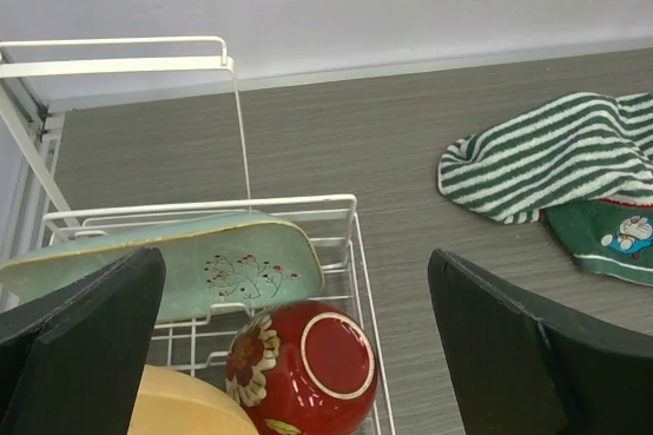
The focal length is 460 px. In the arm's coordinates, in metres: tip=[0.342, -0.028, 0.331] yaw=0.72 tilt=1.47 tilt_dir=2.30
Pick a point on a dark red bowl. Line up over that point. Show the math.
Dark red bowl: at (302, 367)
Spot straight below the gripper: (304, 384)
Error right in the picture ≈ -0.001 m
Error up in the picture ≈ 0.011 m
Picture right, in the arm's axes = (cos(yaw), sin(yaw)) = (cos(0.72), sin(0.72)) = (0.752, 0.659)
Picture up, in the arm's axes = (-sin(yaw), cos(yaw)) = (-0.659, 0.752)
Move = error right · picture right + error up · picture up = -0.001 · (0.752, 0.659) + 0.011 · (-0.659, 0.752) = (-0.008, 0.008) m
Target = tip + move = (0.342, -0.028) + (-0.008, 0.008) = (0.334, -0.020) m
Distance to move = √((-0.008)² + 0.008²) = 0.011 m
Lined up before the move (within 0.02 m)? 0.011 < 0.02, so yes
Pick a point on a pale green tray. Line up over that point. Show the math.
Pale green tray: at (252, 258)
Spot straight below the gripper: (304, 384)
Error right in the picture ≈ -0.039 m
Error up in the picture ≈ 0.094 m
Picture right, in the arm's axes = (cos(yaw), sin(yaw)) = (cos(0.72), sin(0.72)) = (0.752, 0.659)
Picture up, in the arm's axes = (-sin(yaw), cos(yaw)) = (-0.659, 0.752)
Move = error right · picture right + error up · picture up = -0.039 · (0.752, 0.659) + 0.094 · (-0.659, 0.752) = (-0.091, 0.045) m
Target = tip + move = (0.342, -0.028) + (-0.091, 0.045) = (0.251, 0.017) m
Distance to move = √((-0.091)² + 0.045²) = 0.102 m
Lined up before the move (within 0.02 m)? 0.102 ≥ 0.02, so no
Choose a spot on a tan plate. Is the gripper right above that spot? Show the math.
Tan plate: at (190, 434)
Spot straight below the gripper: (304, 384)
Error right in the picture ≈ -0.068 m
Error up in the picture ≈ -0.029 m
Picture right, in the arm's axes = (cos(yaw), sin(yaw)) = (cos(0.72), sin(0.72)) = (0.752, 0.659)
Picture up, in the arm's axes = (-sin(yaw), cos(yaw)) = (-0.659, 0.752)
Move = error right · picture right + error up · picture up = -0.068 · (0.752, 0.659) + (-0.029) · (-0.659, 0.752) = (-0.032, -0.067) m
Target = tip + move = (0.342, -0.028) + (-0.032, -0.067) = (0.310, -0.095) m
Distance to move = √((-0.032)² + (-0.067)²) = 0.074 m
Lined up (within 0.02 m)? 0.074 ≥ 0.02, so no
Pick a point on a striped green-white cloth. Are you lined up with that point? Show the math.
Striped green-white cloth: at (588, 145)
Spot straight below the gripper: (304, 384)
Error right in the picture ≈ 0.294 m
Error up in the picture ≈ 0.245 m
Picture right, in the arm's axes = (cos(yaw), sin(yaw)) = (cos(0.72), sin(0.72)) = (0.752, 0.659)
Picture up, in the arm's axes = (-sin(yaw), cos(yaw)) = (-0.659, 0.752)
Move = error right · picture right + error up · picture up = 0.294 · (0.752, 0.659) + 0.245 · (-0.659, 0.752) = (0.060, 0.378) m
Target = tip + move = (0.342, -0.028) + (0.060, 0.378) = (0.402, 0.350) m
Distance to move = √(0.060² + 0.378²) = 0.383 m
Lined up (within 0.02 m)? 0.383 ≥ 0.02, so no
